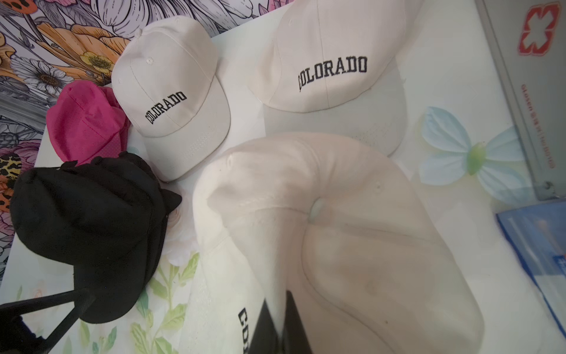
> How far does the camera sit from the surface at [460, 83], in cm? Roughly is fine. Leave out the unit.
22
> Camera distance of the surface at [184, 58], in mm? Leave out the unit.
288
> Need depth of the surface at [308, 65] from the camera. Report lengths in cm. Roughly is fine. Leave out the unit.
23
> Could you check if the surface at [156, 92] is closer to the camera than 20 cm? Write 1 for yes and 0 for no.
0
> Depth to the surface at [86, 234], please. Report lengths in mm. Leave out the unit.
246
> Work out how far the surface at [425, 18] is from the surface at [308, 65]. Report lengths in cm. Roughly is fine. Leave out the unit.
17
